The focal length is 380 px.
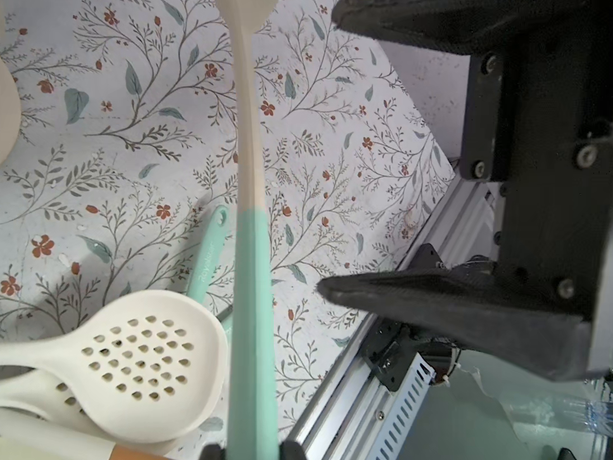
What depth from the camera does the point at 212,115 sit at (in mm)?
387

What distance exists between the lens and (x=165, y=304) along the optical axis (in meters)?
0.26

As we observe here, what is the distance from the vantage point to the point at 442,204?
625 millimetres

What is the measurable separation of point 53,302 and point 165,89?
8.35 inches

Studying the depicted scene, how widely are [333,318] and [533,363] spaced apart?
0.31 m

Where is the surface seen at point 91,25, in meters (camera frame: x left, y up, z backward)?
(0.198, 0.176, -0.332)

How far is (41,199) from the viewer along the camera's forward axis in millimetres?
277

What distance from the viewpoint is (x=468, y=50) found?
0.511ft

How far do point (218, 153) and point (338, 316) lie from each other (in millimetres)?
217

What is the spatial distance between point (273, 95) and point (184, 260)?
0.22 meters

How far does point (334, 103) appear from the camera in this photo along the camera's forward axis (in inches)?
19.94

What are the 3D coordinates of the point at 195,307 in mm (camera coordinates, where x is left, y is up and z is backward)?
(82, -53, -262)

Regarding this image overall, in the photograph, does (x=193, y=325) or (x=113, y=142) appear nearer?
(x=193, y=325)

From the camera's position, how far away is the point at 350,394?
0.42 meters

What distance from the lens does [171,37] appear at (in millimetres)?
379

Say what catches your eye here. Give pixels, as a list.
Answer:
- skimmer (248,92)

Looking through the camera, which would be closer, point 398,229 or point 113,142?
point 113,142

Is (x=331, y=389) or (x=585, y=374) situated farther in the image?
(x=331, y=389)
